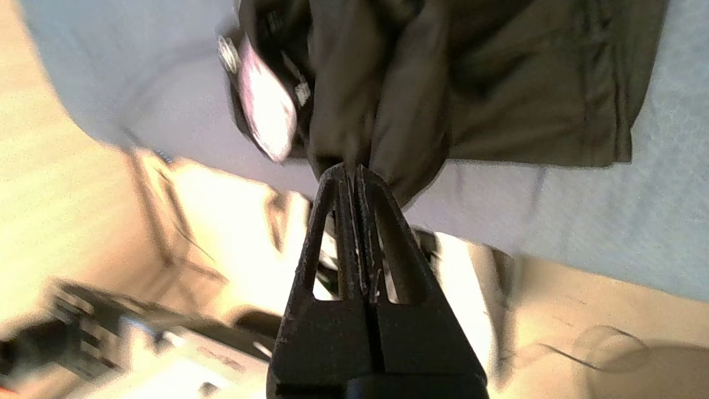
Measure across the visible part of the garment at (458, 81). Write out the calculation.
True size ~ 24.0 cm
Opposite edges: (282, 81), (648, 81)
Size in pixels = 648 - 282 = 366 px
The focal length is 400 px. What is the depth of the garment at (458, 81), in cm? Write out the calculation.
Distance = focal length * true size / size in pixels = 400 * 24.0 / 366 = 26.2 cm
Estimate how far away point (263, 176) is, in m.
0.488
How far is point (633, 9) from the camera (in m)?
0.233
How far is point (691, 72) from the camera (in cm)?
24.0
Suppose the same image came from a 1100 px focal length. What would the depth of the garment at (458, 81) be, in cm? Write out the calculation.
Distance = focal length * true size / size in pixels = 1100 * 24.0 / 366 = 72.1 cm
